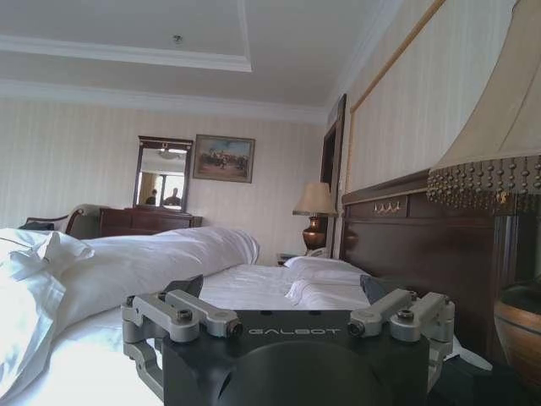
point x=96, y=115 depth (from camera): 4.545 meters
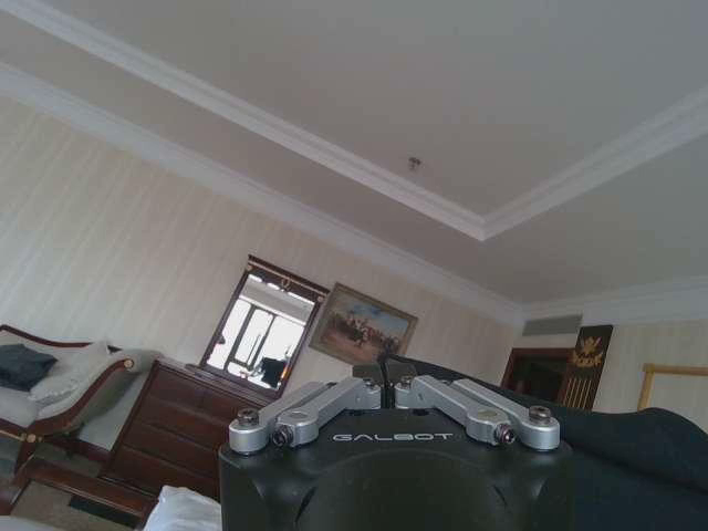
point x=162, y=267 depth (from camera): 3.553 meters
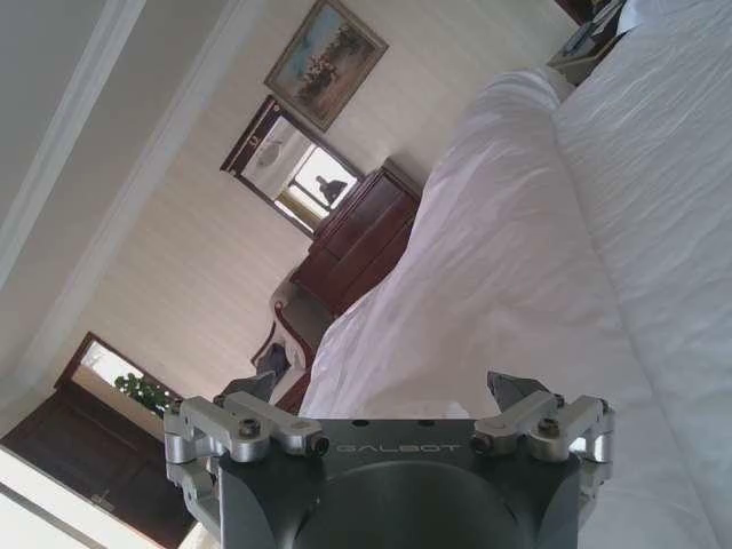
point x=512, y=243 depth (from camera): 0.739 meters
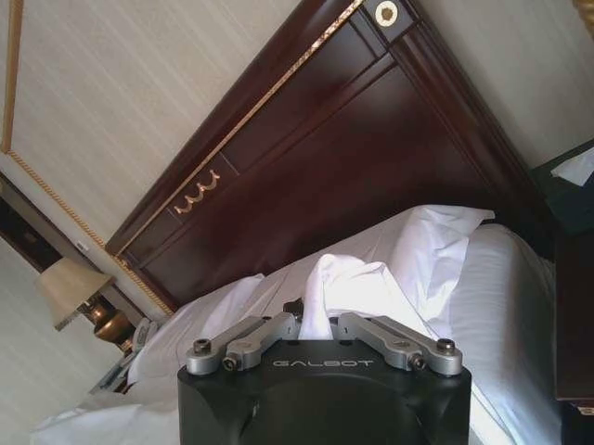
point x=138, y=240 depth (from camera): 1.823 meters
